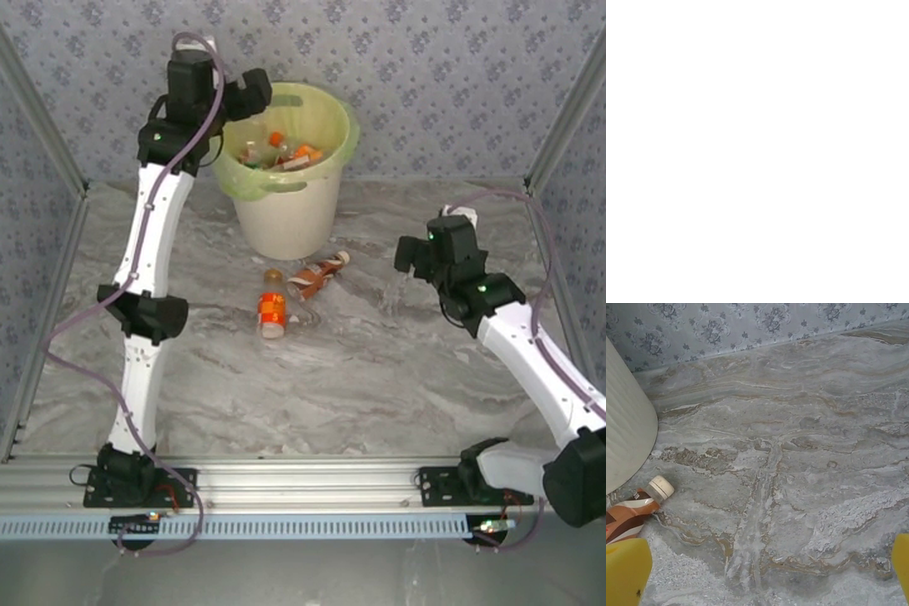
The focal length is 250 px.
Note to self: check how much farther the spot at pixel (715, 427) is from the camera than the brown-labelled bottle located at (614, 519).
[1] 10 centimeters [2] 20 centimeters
[1] 10 centimeters
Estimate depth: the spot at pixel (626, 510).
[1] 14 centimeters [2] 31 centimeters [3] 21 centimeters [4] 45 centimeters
[2] 31 centimeters
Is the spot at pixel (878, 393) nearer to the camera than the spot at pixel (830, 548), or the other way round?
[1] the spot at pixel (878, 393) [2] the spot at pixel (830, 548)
[2] the spot at pixel (830, 548)
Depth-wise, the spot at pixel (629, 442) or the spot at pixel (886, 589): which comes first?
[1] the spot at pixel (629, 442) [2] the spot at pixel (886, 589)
[2] the spot at pixel (886, 589)
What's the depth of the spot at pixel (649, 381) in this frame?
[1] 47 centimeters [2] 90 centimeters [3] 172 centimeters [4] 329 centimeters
[1] 47 centimeters
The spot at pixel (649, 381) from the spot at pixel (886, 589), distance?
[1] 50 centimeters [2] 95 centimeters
[1] 50 centimeters
